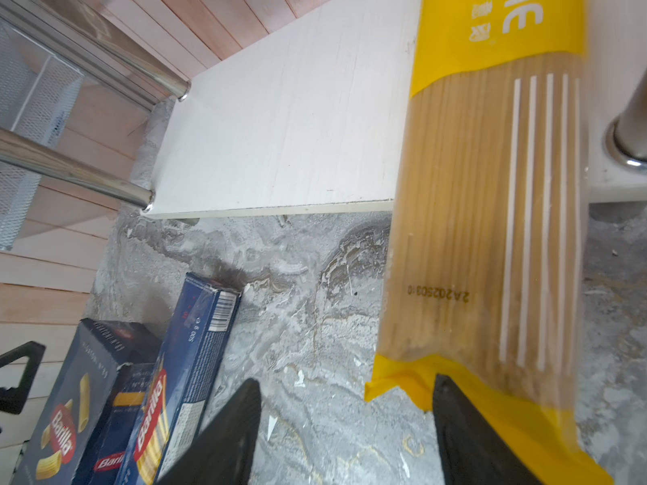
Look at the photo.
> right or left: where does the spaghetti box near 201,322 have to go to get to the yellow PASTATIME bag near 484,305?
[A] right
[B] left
A
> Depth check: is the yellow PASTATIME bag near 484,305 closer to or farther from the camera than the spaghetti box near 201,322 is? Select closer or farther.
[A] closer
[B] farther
A
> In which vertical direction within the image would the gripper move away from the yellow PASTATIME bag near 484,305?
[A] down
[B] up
A
